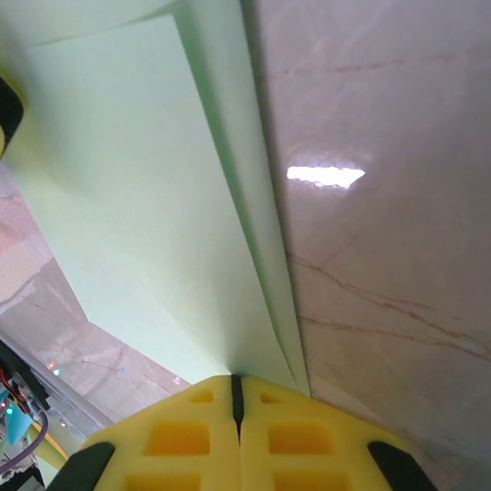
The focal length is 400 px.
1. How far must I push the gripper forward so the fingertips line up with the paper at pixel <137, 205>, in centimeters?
About 0.8cm along the axis.
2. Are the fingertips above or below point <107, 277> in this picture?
In the picture, the fingertips are below point <107, 277>.
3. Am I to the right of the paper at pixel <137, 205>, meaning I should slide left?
yes
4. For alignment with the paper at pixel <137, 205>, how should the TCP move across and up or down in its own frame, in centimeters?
You'd move 2.1cm left and 4.5cm up.
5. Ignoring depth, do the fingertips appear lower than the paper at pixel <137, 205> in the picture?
Yes.
